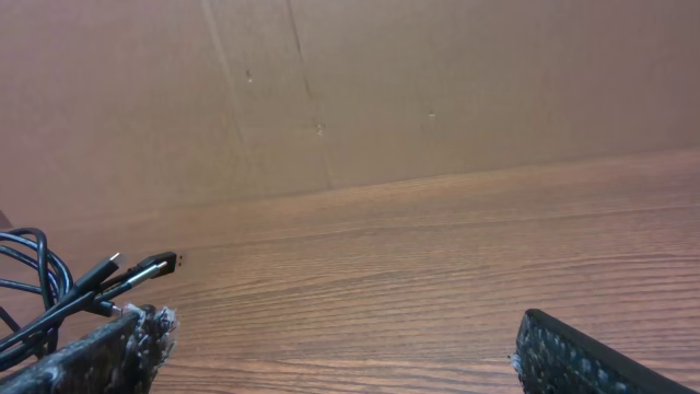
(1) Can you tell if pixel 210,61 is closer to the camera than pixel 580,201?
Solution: Nope.
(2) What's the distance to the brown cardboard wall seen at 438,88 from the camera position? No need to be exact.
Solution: 56cm or so.
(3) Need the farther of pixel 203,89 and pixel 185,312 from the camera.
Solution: My answer is pixel 203,89.
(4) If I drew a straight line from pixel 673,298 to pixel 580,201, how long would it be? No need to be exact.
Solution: Best guess: 18cm.
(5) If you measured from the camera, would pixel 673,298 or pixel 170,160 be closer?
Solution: It's pixel 673,298.
